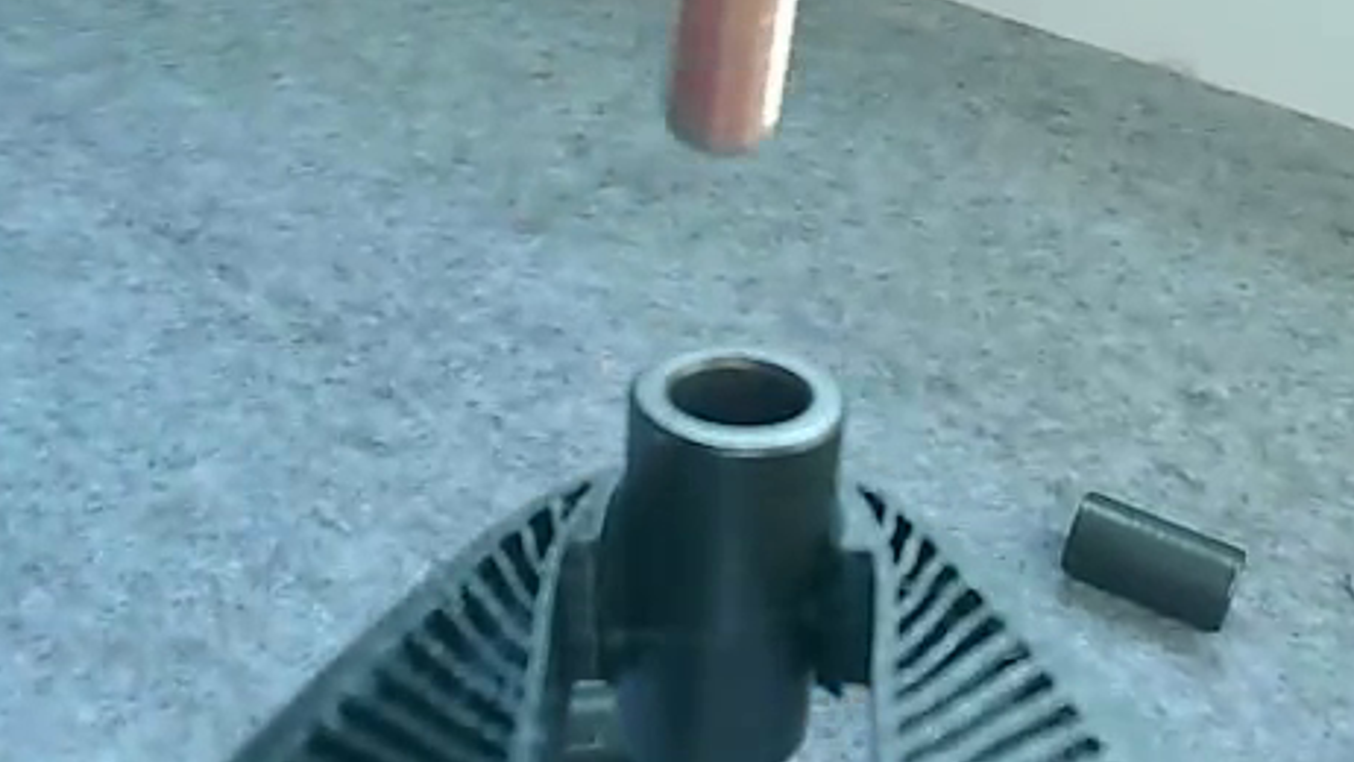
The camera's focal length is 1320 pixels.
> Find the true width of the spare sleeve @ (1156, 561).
19 mm
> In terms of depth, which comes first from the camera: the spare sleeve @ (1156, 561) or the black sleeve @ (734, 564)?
the black sleeve
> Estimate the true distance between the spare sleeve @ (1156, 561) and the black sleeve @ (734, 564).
177 mm
